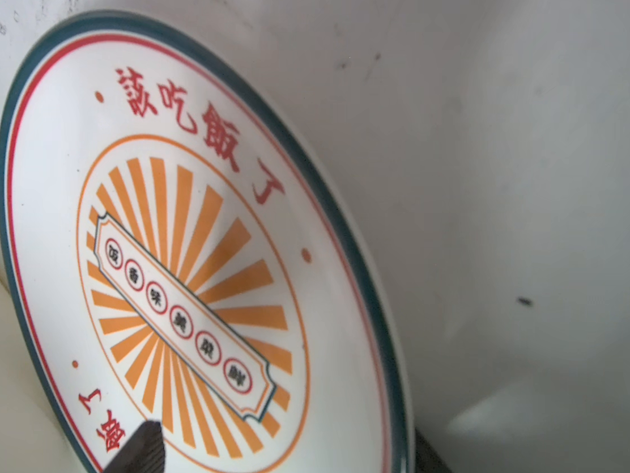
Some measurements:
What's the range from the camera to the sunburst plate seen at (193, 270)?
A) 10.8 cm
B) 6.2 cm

A

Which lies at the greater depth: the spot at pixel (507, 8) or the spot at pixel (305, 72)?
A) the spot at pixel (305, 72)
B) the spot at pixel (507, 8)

A

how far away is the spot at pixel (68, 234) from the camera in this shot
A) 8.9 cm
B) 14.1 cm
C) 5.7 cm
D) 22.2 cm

B

